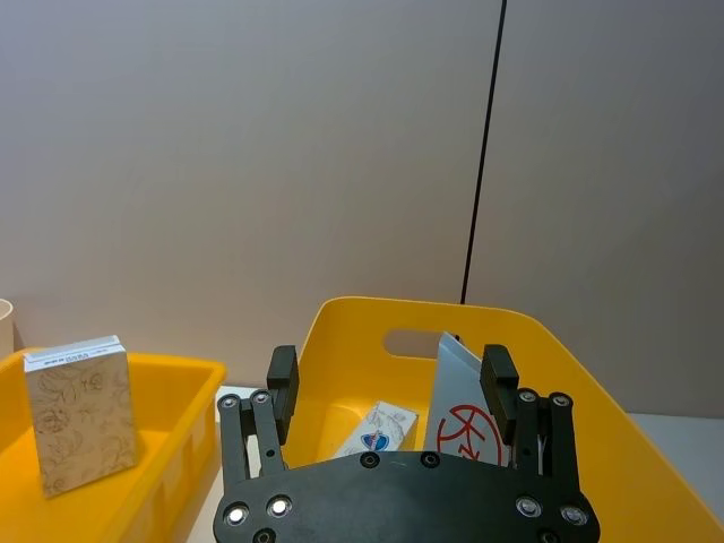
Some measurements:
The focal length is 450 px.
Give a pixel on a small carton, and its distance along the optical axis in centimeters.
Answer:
(376, 430), 38.5 cm
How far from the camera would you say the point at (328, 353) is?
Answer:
From where the picture was taken, the point at (328, 353) is about 41.8 cm away.
